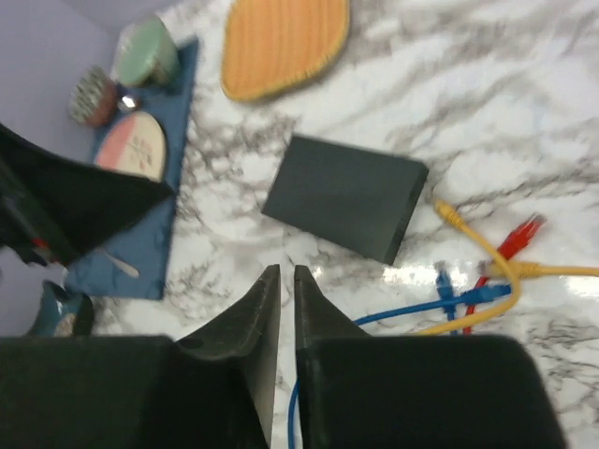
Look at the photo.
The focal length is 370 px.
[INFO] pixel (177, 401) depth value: 3.8cm
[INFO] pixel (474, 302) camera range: 29.4cm
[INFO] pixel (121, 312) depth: 56.3cm
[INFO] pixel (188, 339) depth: 7.9cm
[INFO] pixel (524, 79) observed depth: 31.8cm
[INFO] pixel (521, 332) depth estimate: 28.0cm
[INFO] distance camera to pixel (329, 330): 8.3cm
